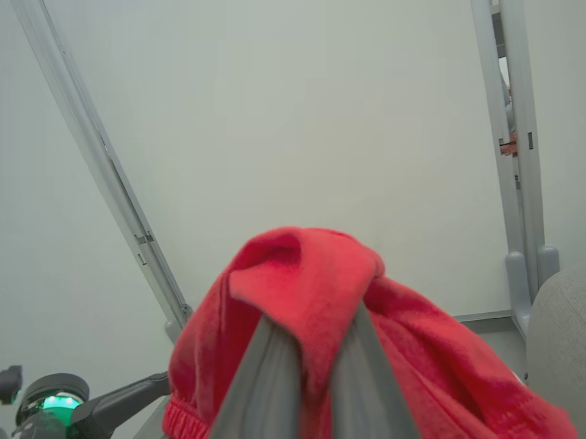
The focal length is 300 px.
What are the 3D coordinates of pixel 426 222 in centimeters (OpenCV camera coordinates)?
(31.7, 0.7, 69.9)

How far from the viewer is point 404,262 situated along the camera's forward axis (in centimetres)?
74.7

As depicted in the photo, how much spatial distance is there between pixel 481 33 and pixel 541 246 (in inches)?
18.52

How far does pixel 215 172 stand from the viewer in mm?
821

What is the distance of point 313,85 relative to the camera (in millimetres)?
676

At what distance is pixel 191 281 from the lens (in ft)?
3.191

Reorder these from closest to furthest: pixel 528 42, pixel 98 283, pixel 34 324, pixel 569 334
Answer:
1. pixel 569 334
2. pixel 528 42
3. pixel 34 324
4. pixel 98 283

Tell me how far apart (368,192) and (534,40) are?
43.3 cm

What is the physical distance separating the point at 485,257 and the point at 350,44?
0.574 m

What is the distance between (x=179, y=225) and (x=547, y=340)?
2.891 feet

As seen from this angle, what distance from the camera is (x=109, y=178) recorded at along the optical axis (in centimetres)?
84.1

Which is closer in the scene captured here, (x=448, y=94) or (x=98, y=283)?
(x=448, y=94)

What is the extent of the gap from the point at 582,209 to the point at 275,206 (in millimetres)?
690

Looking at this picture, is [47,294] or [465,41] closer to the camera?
[465,41]

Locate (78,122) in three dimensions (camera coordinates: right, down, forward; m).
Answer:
(-0.552, -0.251, 0.774)

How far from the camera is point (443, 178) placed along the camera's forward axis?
65.8cm

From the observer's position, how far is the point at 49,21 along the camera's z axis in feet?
2.519

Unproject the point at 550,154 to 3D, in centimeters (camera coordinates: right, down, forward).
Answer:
(52.8, -13.3, 58.0)

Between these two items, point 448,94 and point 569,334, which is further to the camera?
point 448,94

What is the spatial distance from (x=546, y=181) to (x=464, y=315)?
0.369 metres

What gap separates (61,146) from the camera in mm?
725

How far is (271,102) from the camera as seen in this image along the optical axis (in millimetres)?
715

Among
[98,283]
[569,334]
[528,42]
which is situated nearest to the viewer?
[569,334]
